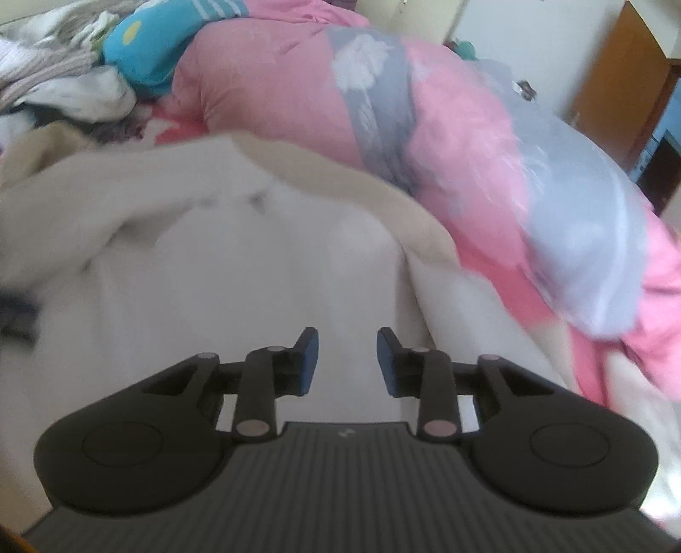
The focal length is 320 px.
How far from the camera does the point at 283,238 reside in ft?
1.161

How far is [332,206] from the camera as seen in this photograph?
40.9cm

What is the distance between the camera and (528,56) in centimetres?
166.1

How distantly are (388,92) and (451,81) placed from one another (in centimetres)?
10.0

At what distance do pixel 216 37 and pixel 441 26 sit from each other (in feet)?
5.935

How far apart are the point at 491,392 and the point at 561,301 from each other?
1.682 feet

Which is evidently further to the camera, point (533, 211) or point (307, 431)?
point (533, 211)

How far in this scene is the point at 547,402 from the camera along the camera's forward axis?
58 mm

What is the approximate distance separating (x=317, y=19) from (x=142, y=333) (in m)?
0.618

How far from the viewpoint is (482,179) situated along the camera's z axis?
412mm

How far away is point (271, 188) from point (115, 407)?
14.22 inches

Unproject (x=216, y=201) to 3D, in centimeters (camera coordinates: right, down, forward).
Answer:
(-15.1, -7.2, 34.2)

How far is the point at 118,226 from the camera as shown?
26.6 centimetres

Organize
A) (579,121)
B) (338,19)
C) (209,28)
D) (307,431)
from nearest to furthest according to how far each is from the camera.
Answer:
(307,431)
(209,28)
(338,19)
(579,121)

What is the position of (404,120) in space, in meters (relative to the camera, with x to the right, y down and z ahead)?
(0.093, -0.229, 0.464)

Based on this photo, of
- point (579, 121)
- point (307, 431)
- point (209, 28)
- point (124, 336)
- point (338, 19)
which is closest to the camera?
point (307, 431)

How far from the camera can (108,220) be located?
260 mm

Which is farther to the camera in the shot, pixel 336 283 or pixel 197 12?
pixel 197 12

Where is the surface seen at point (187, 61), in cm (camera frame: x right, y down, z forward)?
(-30.0, -38.5, 45.5)

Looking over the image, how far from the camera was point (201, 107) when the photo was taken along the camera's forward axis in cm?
50.2

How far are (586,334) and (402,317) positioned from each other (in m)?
0.417

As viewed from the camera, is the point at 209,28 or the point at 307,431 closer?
the point at 307,431

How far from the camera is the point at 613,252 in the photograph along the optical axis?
1.152ft
